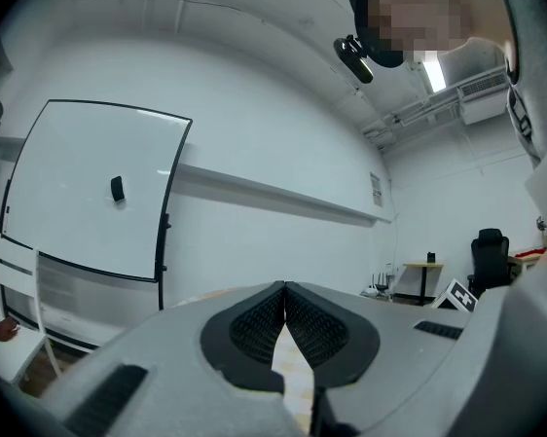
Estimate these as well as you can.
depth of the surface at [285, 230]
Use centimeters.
121.8 centimeters.
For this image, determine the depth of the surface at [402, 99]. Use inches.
I'd estimate 51.3 inches.
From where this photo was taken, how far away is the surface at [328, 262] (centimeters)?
The surface at [328, 262] sits about 142.7 centimeters away.
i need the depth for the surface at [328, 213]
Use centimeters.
That's 149.7 centimeters.
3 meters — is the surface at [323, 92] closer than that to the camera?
Yes
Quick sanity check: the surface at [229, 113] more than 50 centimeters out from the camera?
Yes
